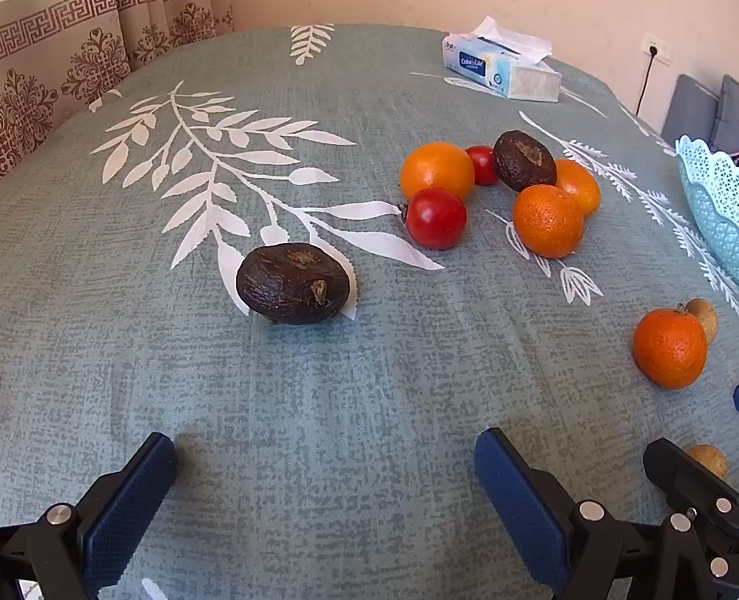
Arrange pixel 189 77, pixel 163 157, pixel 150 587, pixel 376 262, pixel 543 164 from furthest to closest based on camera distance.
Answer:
pixel 189 77 → pixel 163 157 → pixel 543 164 → pixel 376 262 → pixel 150 587

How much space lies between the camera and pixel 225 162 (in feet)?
0.72

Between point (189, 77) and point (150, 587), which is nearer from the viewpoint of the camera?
point (150, 587)

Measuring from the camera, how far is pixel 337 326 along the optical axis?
14.1cm

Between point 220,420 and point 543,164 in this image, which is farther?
point 543,164

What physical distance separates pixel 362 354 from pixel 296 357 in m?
0.02

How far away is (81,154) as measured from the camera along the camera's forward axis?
0.726 feet

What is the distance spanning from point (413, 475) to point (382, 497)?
0.039 ft

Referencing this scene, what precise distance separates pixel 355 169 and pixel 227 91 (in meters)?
0.20

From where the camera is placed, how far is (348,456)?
0.11 m

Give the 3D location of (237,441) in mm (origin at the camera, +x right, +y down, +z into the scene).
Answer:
(-42, 45, 107)

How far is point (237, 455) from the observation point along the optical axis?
10.4 centimetres

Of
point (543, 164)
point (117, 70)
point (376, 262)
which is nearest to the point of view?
point (376, 262)

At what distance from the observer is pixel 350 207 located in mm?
194

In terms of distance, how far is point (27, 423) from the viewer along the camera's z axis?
0.304 ft

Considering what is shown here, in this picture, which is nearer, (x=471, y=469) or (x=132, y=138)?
(x=471, y=469)

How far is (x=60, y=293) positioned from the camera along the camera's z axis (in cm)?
13.8

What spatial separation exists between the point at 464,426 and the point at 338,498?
0.05 meters

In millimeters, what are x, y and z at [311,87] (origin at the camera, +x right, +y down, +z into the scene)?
(-49, -205, 310)

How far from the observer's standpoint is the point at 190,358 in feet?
0.41

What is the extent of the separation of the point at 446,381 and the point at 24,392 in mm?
174

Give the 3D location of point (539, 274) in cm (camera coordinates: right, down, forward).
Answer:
(8.5, -1.4, 17.1)
